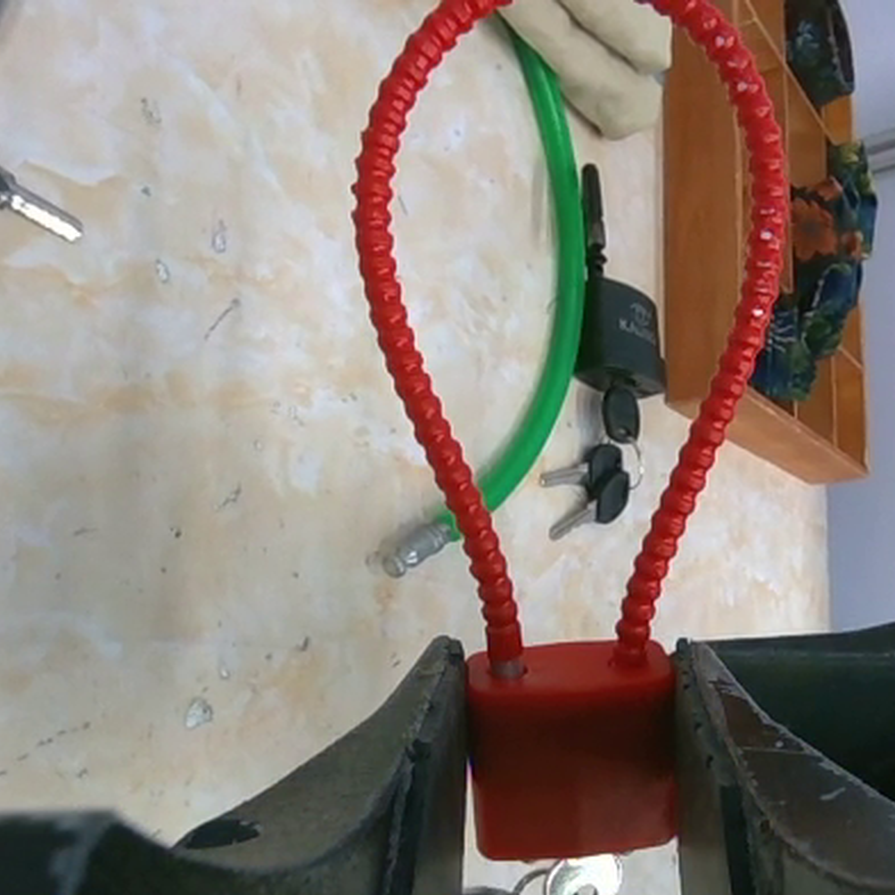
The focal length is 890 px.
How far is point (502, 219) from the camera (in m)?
0.40
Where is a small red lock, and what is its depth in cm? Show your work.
Location: (572, 764)
Opposite edges: (568, 645), (579, 854)
Apparent size = sqrt((579 - 568)^2 + (854 - 645)^2) = 209 px
Physical size: about 3.3 cm
Distance from the camera = focal length * physical size / apparent size = 890 * 3.3 / 209 = 14.1 cm
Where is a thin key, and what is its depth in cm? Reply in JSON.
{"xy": [602, 461], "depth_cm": 44.2}
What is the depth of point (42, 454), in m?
0.23
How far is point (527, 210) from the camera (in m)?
0.42
